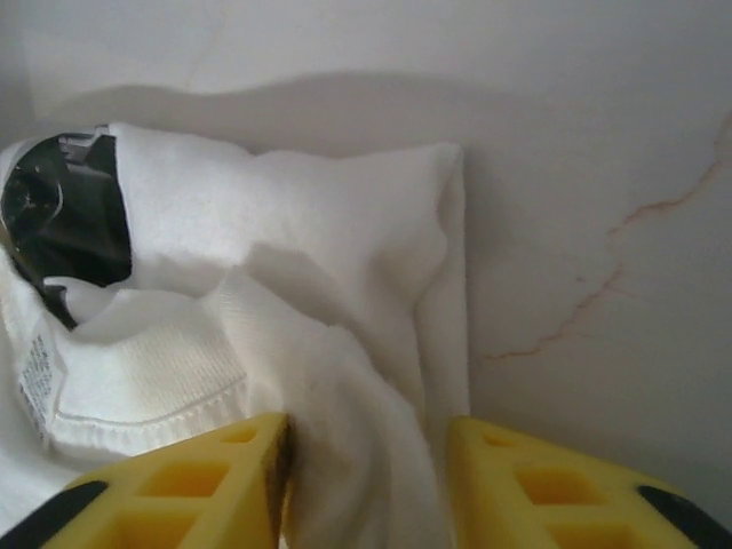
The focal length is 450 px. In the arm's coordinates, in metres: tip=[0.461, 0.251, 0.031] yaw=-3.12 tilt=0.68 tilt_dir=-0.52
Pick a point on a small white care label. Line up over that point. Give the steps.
Small white care label: at (41, 374)
Spot straight below the gripper: (370, 435)
Offset right in the picture ≈ -0.093 m
Offset up in the picture ≈ 0.000 m
Picture right, in the arm's axes = (cos(yaw), sin(yaw)) = (cos(-3.12), sin(-3.12)) = (-1.000, -0.022)
Picture up, in the arm's axes = (-sin(yaw), cos(yaw)) = (0.022, -1.000)
Move = offset right × picture right + offset up × picture up = -0.093 × (-1.000, -0.022) + 0.000 × (0.022, -1.000) = (0.093, 0.002) m
Target = tip + move = (0.461, 0.251) + (0.093, 0.002) = (0.554, 0.253) m
Length of the move = √(0.093² + 0.002²) = 0.093 m
Lined up before moving (within 0.02 m)? 0.093 ≥ 0.02, so no
